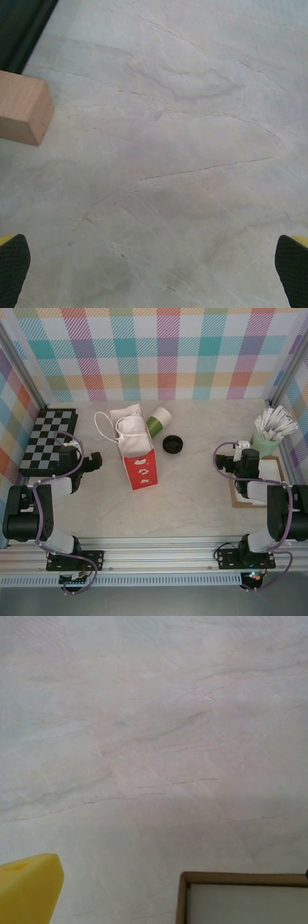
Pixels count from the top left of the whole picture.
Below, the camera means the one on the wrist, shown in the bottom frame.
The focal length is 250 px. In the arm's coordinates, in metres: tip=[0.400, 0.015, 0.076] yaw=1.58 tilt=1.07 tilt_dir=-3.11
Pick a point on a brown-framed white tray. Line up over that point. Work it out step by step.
Brown-framed white tray: pixel (237, 878)
Going straight down, the gripper lands at: (193, 894)
Gap right in the picture ≈ 0.026 m
Gap up in the picture ≈ 0.008 m
Picture right, in the arm's axes = (cos(yaw), sin(yaw)) = (cos(1.58), sin(1.58)) = (-0.009, 1.000)
Picture up, in the arm's axes = (-sin(yaw), cos(yaw)) = (-1.000, -0.009)
Move = gap right × picture right + gap up × picture up = 0.026 × (-0.009, 1.000) + 0.008 × (-1.000, -0.009) = (-0.008, 0.026) m
Target = tip + move = (0.400, 0.015) + (-0.008, 0.026) = (0.392, 0.041) m
Length of the move = √((-0.008)² + 0.026²) = 0.027 m
Lined up before the move (within 0.02 m)? 0.027 ≥ 0.02, so no
